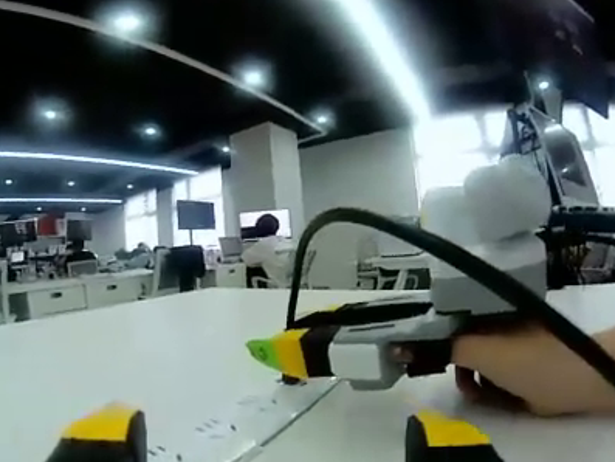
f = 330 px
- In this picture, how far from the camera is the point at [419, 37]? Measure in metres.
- Approx. 2.717m
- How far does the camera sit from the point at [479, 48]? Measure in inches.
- Approx. 108.2in
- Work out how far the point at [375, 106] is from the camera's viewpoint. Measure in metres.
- Approx. 4.233m
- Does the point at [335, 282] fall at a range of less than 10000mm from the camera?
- Yes
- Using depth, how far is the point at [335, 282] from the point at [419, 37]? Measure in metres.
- Approx. 3.757m
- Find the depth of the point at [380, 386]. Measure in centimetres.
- Approx. 16.4cm
